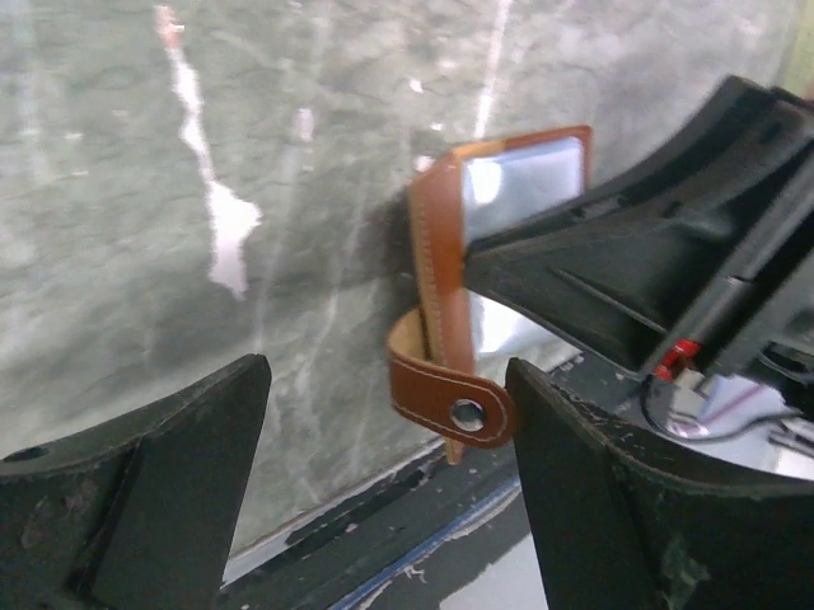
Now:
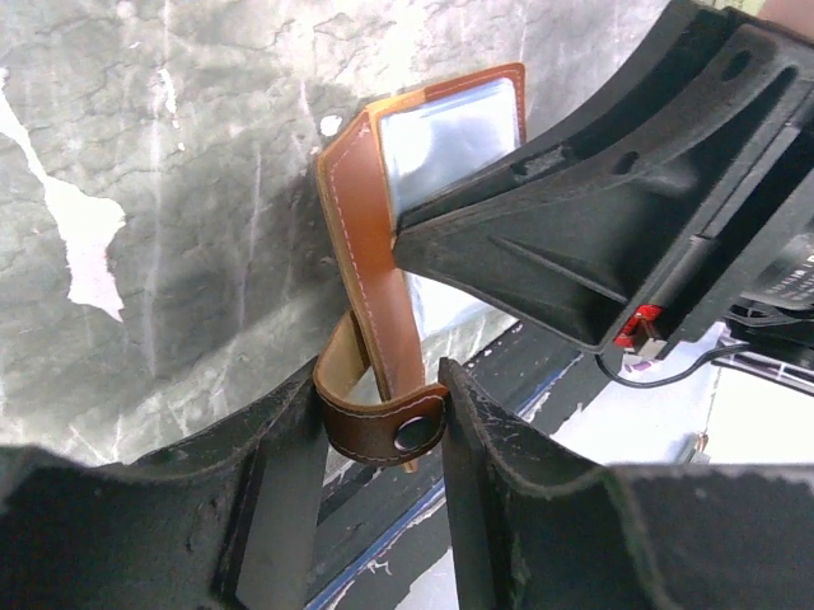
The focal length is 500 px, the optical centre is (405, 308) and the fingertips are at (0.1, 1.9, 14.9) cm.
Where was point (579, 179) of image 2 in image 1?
[629, 221]
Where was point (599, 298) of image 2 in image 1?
[642, 327]
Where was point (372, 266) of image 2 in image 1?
[447, 278]
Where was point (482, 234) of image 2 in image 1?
[541, 263]
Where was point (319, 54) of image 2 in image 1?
[422, 106]
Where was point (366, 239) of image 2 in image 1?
[441, 257]
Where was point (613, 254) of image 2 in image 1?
[657, 290]
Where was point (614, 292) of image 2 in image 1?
[656, 324]
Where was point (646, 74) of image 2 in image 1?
[697, 138]
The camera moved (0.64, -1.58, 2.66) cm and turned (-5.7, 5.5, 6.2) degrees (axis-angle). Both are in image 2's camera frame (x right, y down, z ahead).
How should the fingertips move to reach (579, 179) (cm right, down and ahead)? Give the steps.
In image 1: (629, 221)
Lens distortion: small
Without the rotation = (629, 221) rotated by (5.7, -5.5, -6.2) degrees = (565, 152)
Parallax in y = 152 − 179 = -27 px
Pixels from centre = 152 − 308 = -156 px
Depth = (focal length × move down − pixels from centre × move ahead) ÷ parallax = (500 × (-1.58) − (-156) × 2.66) ÷ (-27) = (-790 − (-414.96)) ÷ (-27) = -375.04 ÷ (-27) = 13.9 cm
Right of the camera = (x − centre x) × depth ÷ focal length = (579 − 405) × 13.9 ÷ 500 = 4.8 cm
Down from the camera = (y − centre y) × depth ÷ focal length = (179 − 308) × 13.9 ÷ 500 = -3.6 cm
From the fingertips = (right, down, depth) − fingertips = (4.8, -3.6, 13.9) − (0.1, 1.9, 14.9) = (4.7, -5.5, -1.0) cm
Between the fingers? no
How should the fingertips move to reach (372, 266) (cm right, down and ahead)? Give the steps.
In image 1: (447, 278)
Lens distortion: small
Without the rotation = (447, 278) rotated by (5.7, -5.5, -6.2) degrees = (393, 226)
Parallax in y = 226 − 266 = -40 px
Pixels from centre = 226 − 308 = -82 px
Depth = (focal length × move down − pixels from centre × move ahead) ÷ parallax = (500 × (-1.58) − (-82) × 2.66) ÷ (-40) = (-790 − (-218.12)) ÷ (-40) = -571.88 ÷ (-40) = 14.3 cm
Right of the camera = (x − centre x) × depth ÷ focal length = (372 − 405) × 14.3 ÷ 500 = -0.9 cm
Down from the camera = (y − centre y) × depth ÷ focal length = (266 − 308) × 14.3 ÷ 500 = -1.2 cm
From the fingertips = (right, down, depth) − fingertips = (-0.9, -1.2, 14.3) − (0.1, 1.9, 14.9) = (-1.0, -3.1, -0.6) cm
Between the fingers? no
